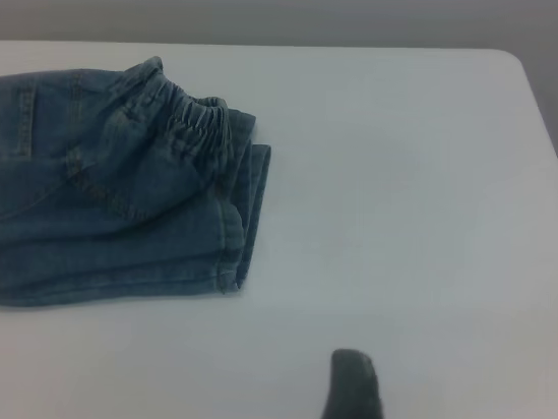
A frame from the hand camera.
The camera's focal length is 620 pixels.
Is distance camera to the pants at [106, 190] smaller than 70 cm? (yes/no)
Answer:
yes
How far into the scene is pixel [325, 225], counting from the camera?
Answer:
57.4 cm
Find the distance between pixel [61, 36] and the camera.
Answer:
82.3 cm
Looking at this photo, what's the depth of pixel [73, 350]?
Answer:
47.6 cm
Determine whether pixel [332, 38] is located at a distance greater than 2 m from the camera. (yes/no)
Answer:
no
